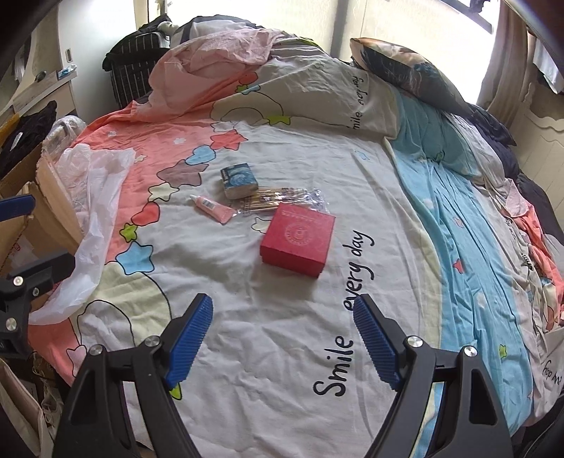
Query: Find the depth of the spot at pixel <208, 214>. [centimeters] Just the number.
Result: 28.7
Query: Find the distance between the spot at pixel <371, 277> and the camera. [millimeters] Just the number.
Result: 249
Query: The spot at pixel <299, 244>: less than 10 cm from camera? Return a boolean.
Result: False
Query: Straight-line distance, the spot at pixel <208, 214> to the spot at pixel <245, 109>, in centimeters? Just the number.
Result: 34.4
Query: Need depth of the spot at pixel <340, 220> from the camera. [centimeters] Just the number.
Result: 29.7
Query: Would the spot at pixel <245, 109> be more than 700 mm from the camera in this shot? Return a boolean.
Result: False
